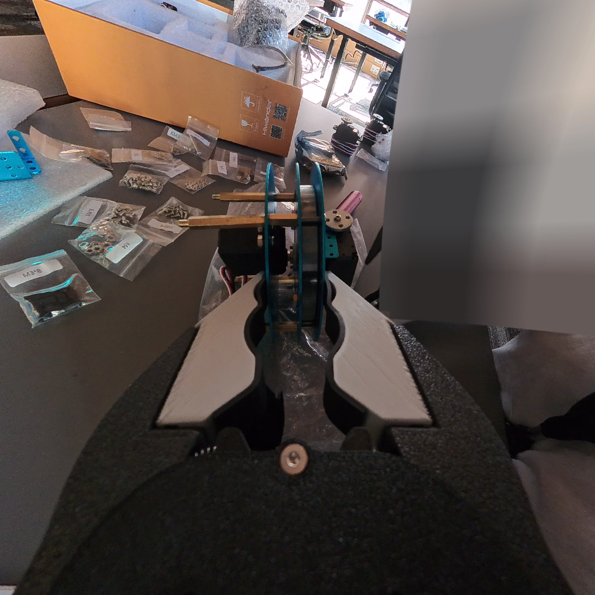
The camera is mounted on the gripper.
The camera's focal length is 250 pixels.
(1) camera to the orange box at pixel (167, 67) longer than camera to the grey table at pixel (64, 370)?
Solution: Yep
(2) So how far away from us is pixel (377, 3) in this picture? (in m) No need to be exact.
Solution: 4.07 m
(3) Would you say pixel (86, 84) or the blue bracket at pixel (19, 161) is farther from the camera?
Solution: Pixel (86, 84)
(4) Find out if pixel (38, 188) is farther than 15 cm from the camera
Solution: Yep
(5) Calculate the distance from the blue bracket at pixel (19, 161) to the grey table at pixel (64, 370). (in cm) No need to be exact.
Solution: 19 cm
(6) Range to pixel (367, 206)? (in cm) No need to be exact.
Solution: 38 cm
